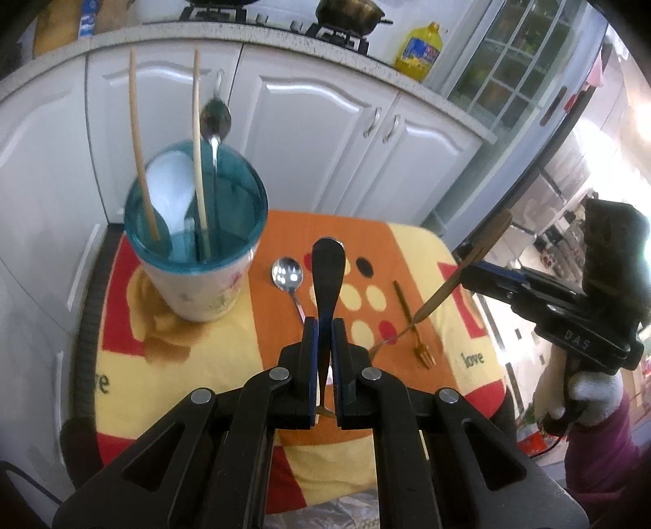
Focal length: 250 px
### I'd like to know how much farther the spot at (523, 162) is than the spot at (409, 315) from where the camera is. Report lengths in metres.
roughly 0.284 meters

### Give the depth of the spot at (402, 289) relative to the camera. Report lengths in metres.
roughly 0.377 meters

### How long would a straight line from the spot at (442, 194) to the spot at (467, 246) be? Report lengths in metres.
roughly 0.292 meters

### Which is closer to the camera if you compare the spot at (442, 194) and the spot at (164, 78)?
the spot at (164, 78)

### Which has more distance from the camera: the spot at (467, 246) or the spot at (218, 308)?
the spot at (467, 246)

